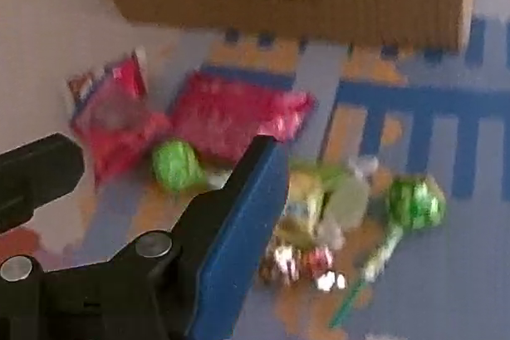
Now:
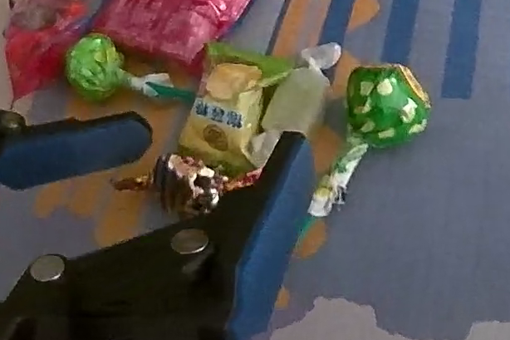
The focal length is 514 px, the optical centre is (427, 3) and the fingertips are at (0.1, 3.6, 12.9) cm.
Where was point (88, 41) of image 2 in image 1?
[171, 147]
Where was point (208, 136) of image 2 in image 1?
[286, 225]
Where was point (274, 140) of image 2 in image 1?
[334, 227]
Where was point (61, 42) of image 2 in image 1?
[142, 144]
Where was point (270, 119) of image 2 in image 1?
[329, 212]
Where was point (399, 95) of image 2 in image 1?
[427, 198]
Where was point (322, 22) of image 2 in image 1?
[360, 140]
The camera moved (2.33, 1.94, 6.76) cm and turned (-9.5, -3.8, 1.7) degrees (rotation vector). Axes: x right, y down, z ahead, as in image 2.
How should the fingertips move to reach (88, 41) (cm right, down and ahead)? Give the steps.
Match in image 1: (171, 147)
Lens distortion: too large to triangulate
Depth ≈ 16.0 cm
Right of the camera ≈ -12.6 cm
Down from the camera ≈ 1.4 cm
From the fingertips = (right, down, depth) - fingertips = (-12.6, 1.4, 16.0) - (0.1, 3.6, 12.9) = (-12.7, -2.2, 3.1) cm
Between the fingers? no
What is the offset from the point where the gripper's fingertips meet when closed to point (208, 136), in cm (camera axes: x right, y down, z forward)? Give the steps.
Match in image 1: (286, 225)
Lens distortion: large, but it has little effect on this depth
With the camera's turn undone = (286, 225) rotated by (9.5, 3.8, -1.7) degrees = (334, 131)
Parallax in x = 334 - 208 = 126 px
Pixels from centre = 334 - 427 = -93 px
Depth = (focal length × move right - pixels from centre × move ahead) / parallax = (514 × 2.33 - (-93) × 6.76) / 126 = (1197.62 - (-628.68)) / 126 = 1826.3 / 126 = 14.5 cm
Right of the camera ≈ -6.8 cm
Down from the camera ≈ 4.1 cm
From the fingertips = (right, down, depth) - fingertips = (-6.8, 4.1, 14.5) - (0.1, 3.6, 12.9) = (-6.9, 0.5, 1.6) cm
Between the fingers? no
